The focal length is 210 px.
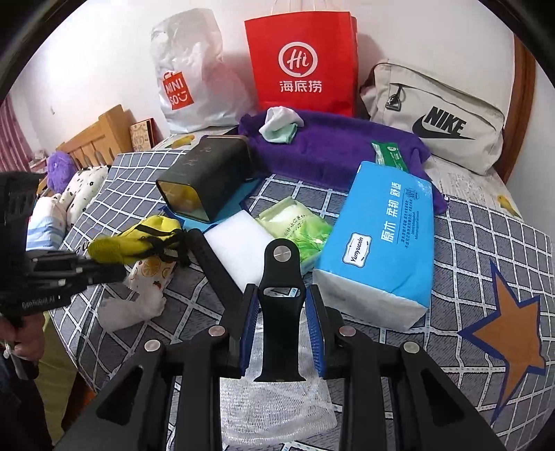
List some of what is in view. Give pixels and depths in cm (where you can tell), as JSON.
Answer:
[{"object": "purple plush toy", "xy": [61, 170]}, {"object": "open tin", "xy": [205, 180], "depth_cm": 22.4}, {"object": "bed", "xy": [468, 243]}, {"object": "black strap", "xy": [281, 312], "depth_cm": 11.6}, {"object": "wooden headboard", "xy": [101, 139]}]

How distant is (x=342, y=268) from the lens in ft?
0.45

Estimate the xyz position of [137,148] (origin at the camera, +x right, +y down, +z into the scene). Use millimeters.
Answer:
(-663, -400, 755)

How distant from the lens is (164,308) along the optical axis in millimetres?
182

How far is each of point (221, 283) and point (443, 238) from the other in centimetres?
25.5

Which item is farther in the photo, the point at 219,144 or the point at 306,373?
the point at 219,144

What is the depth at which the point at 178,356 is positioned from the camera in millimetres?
66

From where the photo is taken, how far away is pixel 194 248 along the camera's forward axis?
0.736ft

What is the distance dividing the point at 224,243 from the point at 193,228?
7.7cm

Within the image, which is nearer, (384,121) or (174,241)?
(174,241)

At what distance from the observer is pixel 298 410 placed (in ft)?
0.40

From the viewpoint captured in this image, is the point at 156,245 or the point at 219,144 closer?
the point at 156,245

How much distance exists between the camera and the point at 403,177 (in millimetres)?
191

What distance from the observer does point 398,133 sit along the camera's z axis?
1.102 ft

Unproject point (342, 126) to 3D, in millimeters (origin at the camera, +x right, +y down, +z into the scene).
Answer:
(124, -225, 385)

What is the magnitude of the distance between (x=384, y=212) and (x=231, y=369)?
157 mm

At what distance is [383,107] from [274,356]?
45.5cm

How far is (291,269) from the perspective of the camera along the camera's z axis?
122 millimetres
